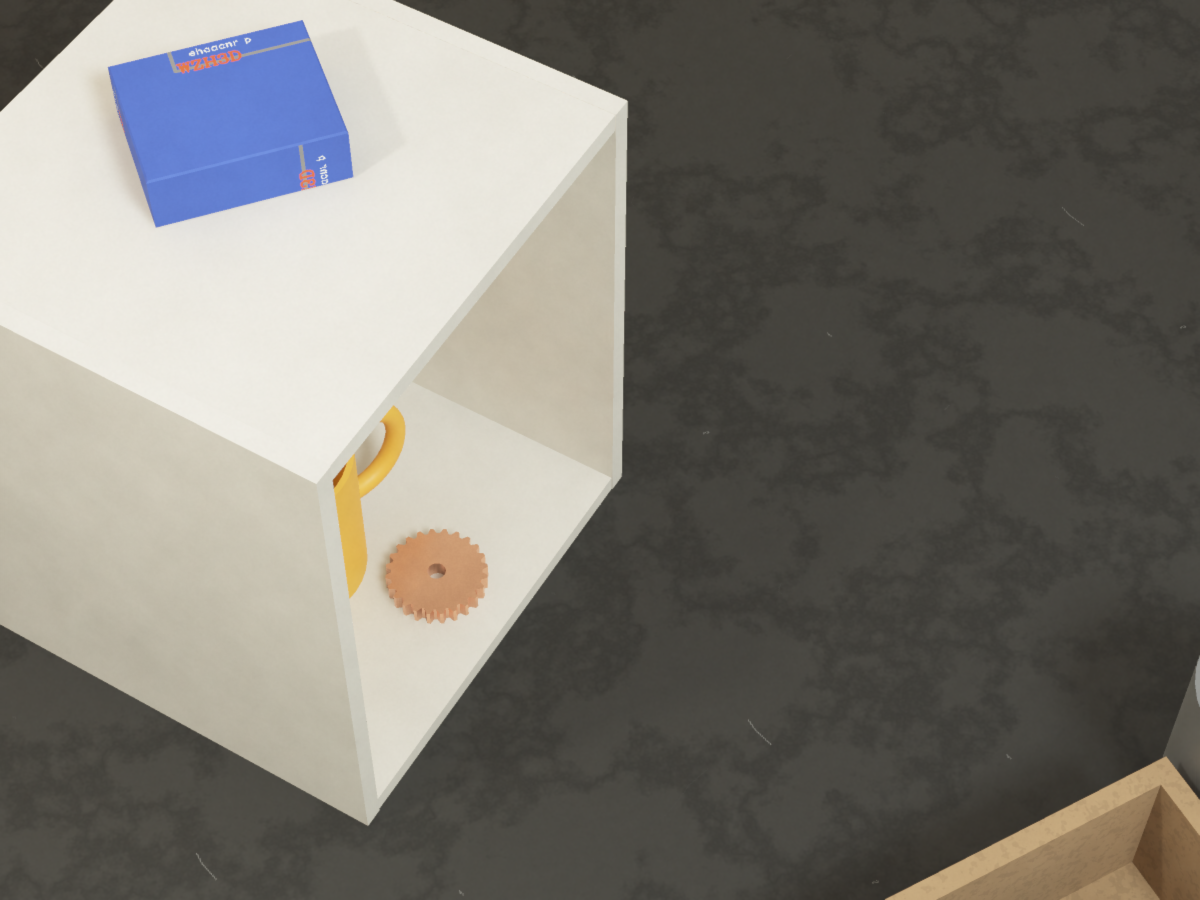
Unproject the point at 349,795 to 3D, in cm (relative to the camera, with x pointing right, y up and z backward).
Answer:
(-11.3, -15.6, -114.4)

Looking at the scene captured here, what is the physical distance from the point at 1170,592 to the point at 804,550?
179 millimetres

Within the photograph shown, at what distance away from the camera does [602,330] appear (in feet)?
3.853

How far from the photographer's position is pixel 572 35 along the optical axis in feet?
4.799

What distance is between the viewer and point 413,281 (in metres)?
1.001

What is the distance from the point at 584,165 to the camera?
1.049m

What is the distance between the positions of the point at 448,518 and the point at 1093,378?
13.58 inches

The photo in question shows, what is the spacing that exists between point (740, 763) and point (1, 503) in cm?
35.7

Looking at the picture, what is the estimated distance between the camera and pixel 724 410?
130.1cm

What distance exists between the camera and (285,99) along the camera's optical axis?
1022 millimetres

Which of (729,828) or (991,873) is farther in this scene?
(729,828)

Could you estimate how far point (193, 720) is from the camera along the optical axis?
3.869 ft

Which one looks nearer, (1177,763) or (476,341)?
(1177,763)

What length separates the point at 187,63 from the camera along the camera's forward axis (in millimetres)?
1034

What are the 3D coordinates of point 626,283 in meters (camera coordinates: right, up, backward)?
(0.014, 0.089, -1.351)

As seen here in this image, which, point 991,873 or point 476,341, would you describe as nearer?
point 991,873

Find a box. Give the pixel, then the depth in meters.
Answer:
[231, 123], 1.014 meters

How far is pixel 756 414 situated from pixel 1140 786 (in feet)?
1.011
